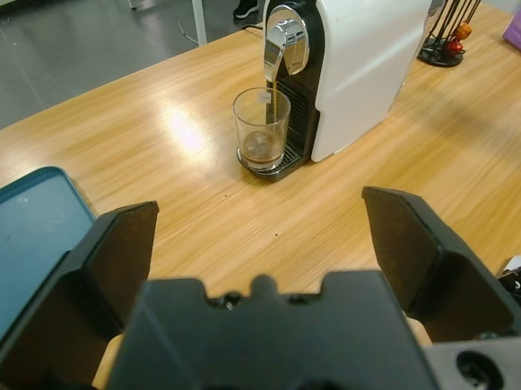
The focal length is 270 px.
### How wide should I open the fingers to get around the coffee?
5.5 cm

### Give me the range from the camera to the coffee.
35.2 cm

